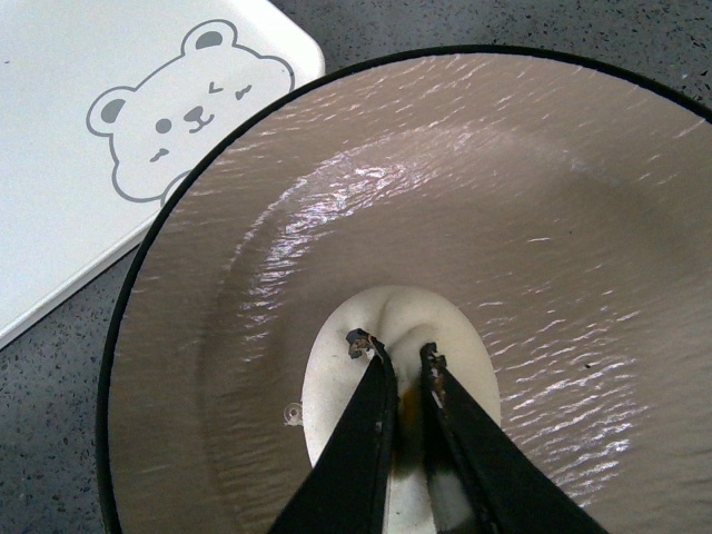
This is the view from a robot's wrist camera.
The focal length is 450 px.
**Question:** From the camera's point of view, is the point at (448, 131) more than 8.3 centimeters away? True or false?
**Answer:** true

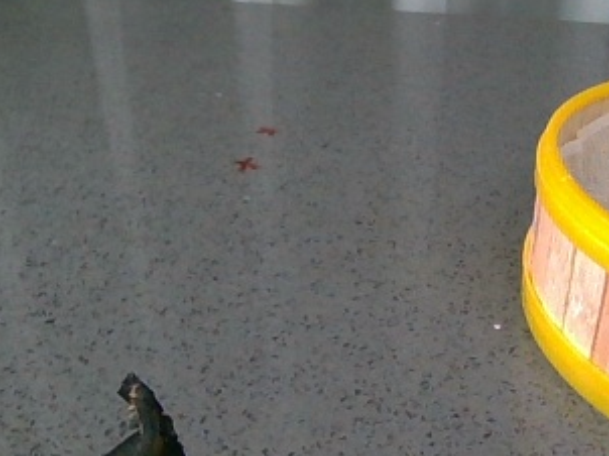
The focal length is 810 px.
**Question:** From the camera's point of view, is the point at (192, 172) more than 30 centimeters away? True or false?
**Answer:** true

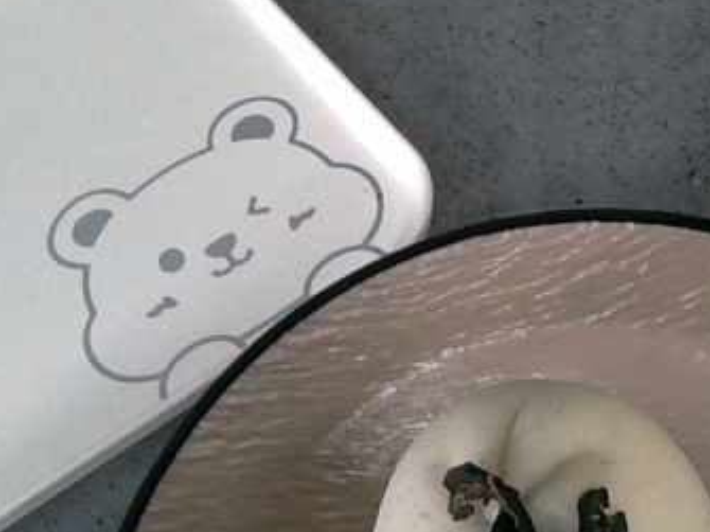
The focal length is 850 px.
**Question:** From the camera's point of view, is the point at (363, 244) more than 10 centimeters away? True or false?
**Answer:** true

